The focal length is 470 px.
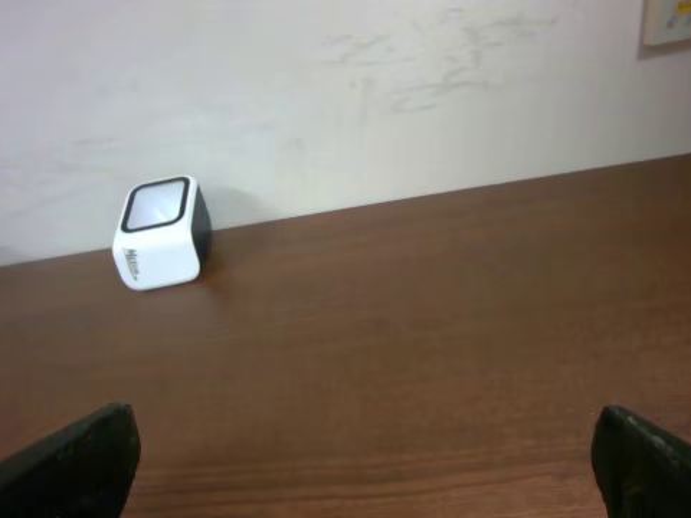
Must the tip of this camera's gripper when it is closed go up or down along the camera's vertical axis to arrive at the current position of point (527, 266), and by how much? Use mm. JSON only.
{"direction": "up", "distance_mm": 27}

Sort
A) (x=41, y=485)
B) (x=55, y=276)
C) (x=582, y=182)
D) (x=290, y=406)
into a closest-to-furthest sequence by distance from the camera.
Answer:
(x=41, y=485) < (x=290, y=406) < (x=582, y=182) < (x=55, y=276)

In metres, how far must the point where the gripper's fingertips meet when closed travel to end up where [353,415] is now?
0.240

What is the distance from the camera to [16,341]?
49.9 centimetres

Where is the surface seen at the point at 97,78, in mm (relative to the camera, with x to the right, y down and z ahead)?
(-297, -217, 567)

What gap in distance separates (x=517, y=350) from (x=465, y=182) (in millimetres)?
325

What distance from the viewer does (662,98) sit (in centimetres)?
55.9

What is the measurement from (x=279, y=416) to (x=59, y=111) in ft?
1.621

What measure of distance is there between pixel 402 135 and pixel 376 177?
2.53 inches

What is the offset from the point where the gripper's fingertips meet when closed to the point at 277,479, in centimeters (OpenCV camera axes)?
(-4.5, 10.3, 19.6)

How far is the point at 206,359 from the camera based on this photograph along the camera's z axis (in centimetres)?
41.0

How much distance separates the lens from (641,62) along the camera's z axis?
21.26 inches

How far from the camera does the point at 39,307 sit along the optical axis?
21.97 inches

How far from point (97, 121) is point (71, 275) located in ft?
0.658

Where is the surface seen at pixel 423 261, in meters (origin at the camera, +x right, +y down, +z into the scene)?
(0.082, 0.002, 0.482)

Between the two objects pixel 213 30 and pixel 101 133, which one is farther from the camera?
pixel 101 133

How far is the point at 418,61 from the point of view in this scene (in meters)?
0.547

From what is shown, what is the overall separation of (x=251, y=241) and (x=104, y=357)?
0.225 meters

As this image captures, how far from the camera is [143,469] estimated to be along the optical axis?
12.53 inches

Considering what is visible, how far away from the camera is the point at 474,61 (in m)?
0.545

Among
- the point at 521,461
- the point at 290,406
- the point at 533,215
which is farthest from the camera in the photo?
the point at 533,215

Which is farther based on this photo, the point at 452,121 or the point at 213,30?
the point at 452,121

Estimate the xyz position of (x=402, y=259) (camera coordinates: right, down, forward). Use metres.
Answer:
(0.061, 0.001, 0.493)

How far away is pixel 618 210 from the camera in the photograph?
494 millimetres

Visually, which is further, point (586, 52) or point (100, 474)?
point (586, 52)

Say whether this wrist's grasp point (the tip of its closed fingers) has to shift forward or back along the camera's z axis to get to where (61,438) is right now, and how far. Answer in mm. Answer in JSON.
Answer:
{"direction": "back", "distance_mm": 18}

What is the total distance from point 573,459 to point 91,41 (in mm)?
630
